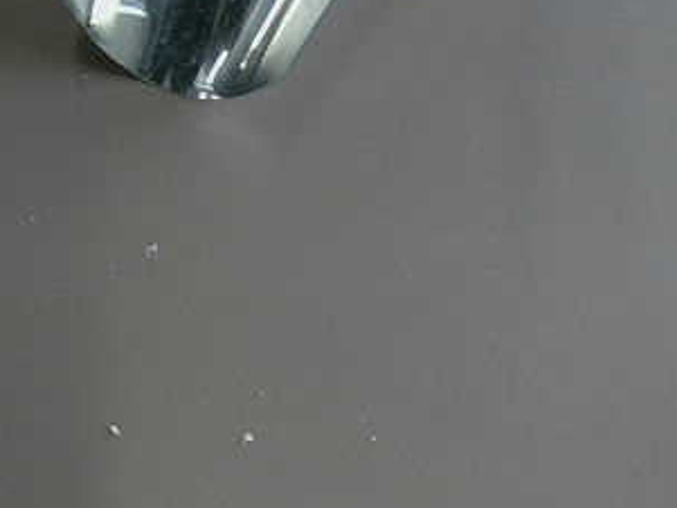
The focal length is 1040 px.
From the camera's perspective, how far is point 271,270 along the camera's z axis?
0.312 meters

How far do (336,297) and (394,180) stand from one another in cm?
3.9

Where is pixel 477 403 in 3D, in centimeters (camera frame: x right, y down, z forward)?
(4.2, 4.6, 31.6)

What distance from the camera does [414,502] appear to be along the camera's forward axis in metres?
0.314

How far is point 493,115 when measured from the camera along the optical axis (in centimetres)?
31.6

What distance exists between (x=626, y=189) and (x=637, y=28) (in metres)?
0.049

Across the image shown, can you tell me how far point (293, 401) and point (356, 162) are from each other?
0.074m

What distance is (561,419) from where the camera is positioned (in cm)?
31.7

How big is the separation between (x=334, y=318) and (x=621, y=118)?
107 mm

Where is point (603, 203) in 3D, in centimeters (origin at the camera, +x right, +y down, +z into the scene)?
(8.1, -1.5, 31.9)

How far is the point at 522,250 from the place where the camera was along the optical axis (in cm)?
31.7

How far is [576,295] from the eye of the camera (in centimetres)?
31.8

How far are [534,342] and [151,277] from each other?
117 mm

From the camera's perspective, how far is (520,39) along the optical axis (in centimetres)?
31.7

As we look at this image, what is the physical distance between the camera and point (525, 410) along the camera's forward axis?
0.316 meters

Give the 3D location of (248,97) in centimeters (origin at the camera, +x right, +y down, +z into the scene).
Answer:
(-2.7, -4.7, 31.2)

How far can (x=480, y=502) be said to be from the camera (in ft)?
1.035

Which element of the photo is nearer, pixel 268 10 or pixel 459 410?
pixel 268 10

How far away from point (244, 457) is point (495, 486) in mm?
77

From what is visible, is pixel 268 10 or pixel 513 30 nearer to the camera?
pixel 268 10
